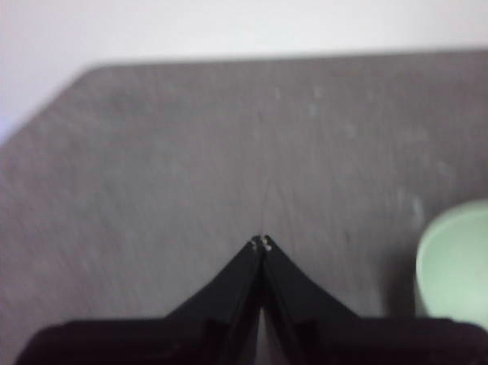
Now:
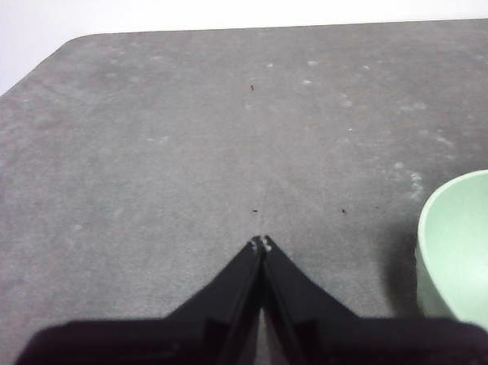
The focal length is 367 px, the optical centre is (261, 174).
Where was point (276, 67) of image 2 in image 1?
[283, 97]
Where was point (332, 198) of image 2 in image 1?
[335, 223]
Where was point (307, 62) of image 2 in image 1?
[314, 93]
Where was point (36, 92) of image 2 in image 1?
[55, 119]
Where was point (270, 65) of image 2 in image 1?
[278, 95]
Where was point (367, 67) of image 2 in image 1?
[371, 98]
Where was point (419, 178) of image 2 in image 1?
[420, 205]
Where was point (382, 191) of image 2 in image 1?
[384, 217]
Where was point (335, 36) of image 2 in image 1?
[340, 68]
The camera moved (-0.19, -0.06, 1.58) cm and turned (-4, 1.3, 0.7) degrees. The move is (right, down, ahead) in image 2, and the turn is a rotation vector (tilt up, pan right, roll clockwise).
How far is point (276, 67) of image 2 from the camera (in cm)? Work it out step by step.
Match in image 1: (283, 97)
Lens distortion: small
Without the rotation = (283, 97) rotated by (4, -1.3, -0.7) degrees = (274, 70)
Shift in y = 70 − 67 = 3 px, too small to triangulate
Depth ≈ 56.4 cm
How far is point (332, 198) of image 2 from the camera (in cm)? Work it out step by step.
Match in image 1: (335, 223)
Lens distortion: small
Without the rotation = (335, 223) rotated by (4, -1.3, -0.7) degrees = (326, 196)
Shift in x = 326 − 332 = -6 px, too small to triangulate
Depth ≈ 31.9 cm
